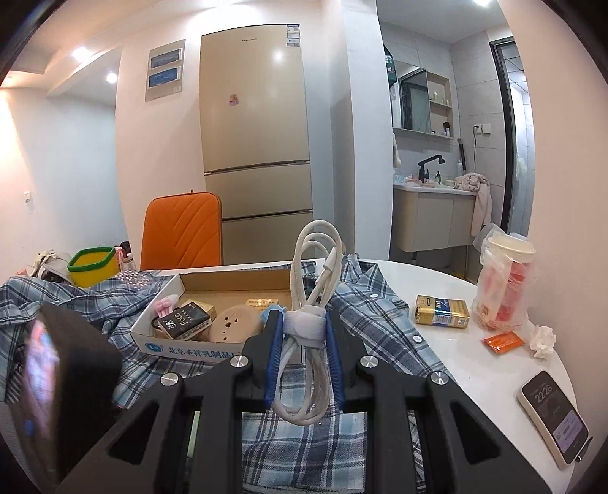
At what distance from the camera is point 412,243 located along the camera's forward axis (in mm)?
1389

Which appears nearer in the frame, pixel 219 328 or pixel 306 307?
pixel 306 307

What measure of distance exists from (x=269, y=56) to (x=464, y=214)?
156.0cm

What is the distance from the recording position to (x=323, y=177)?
1.620 meters

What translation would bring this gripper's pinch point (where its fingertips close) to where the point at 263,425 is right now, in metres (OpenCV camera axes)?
(-0.041, 0.128, 0.053)

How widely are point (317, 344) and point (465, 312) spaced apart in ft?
0.963

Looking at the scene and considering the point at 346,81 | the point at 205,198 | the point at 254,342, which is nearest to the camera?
the point at 254,342

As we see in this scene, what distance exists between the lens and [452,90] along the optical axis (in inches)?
53.39

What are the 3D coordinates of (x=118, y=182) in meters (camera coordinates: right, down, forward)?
(-1.469, -0.588, 1.353)

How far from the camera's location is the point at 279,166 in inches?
41.38

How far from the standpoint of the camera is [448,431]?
3.9 cm

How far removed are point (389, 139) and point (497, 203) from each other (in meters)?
1.075

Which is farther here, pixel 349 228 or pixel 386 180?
pixel 349 228

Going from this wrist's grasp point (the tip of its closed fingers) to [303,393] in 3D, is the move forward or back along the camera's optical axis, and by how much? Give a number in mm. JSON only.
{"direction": "forward", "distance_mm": 89}

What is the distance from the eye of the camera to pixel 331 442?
0.513 ft

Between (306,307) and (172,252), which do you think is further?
(172,252)

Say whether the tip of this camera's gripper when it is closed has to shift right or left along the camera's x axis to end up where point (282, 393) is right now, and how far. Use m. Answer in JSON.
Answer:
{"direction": "left", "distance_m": 0.024}

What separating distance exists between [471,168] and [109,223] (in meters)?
4.196

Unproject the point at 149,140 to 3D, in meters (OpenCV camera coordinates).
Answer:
(-1.142, -0.856, 1.289)

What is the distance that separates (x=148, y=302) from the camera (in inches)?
14.93

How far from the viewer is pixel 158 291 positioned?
425mm

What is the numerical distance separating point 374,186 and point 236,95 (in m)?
0.874

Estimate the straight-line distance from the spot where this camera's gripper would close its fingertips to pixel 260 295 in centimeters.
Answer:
28.9

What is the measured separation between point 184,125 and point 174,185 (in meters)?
0.447

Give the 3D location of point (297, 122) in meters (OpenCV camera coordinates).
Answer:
(-0.028, -0.639, 0.984)

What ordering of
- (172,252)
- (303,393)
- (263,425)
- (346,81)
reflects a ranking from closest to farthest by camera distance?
(263,425) → (303,393) → (172,252) → (346,81)

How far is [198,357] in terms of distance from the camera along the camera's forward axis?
0.253 metres
